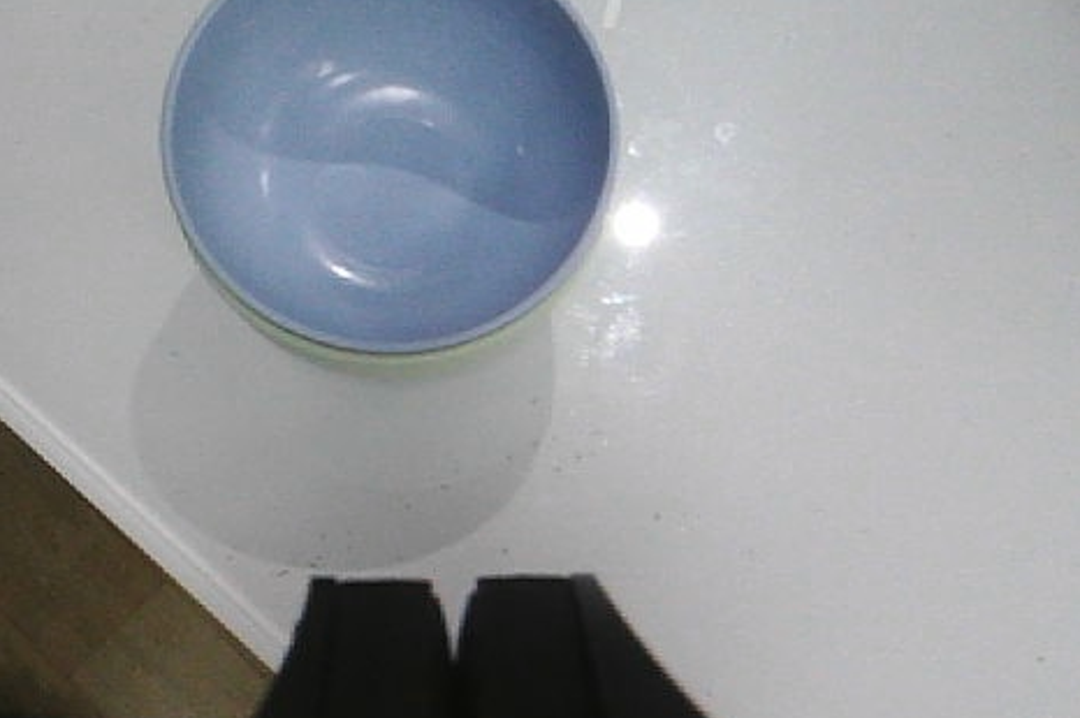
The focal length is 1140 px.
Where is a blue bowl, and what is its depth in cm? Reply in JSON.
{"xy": [385, 116], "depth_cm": 39.9}
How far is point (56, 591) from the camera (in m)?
1.13
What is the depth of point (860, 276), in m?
0.40
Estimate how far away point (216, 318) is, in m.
0.40
